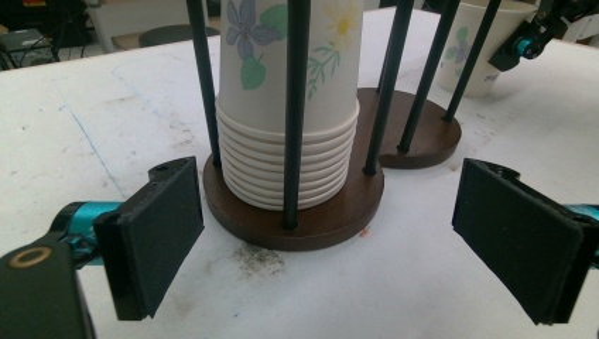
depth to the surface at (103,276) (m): 0.126
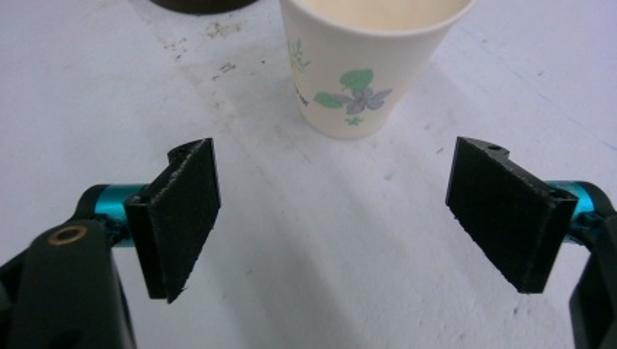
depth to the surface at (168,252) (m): 0.075
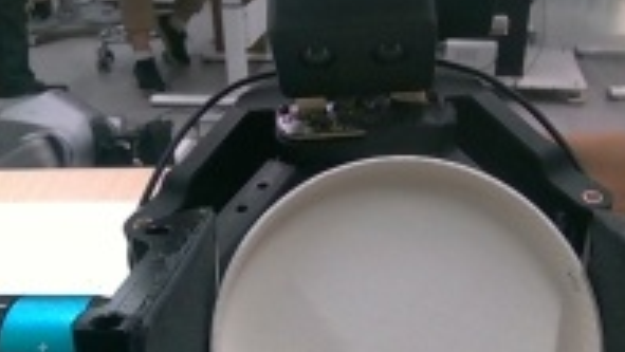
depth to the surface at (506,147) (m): 0.178
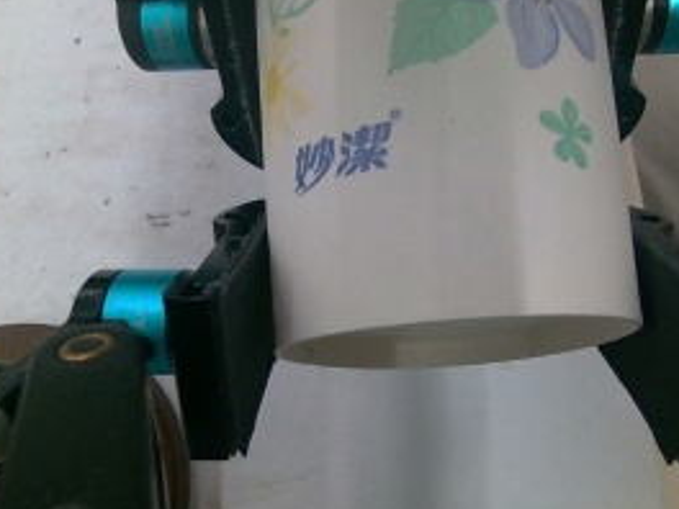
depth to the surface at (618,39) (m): 0.084
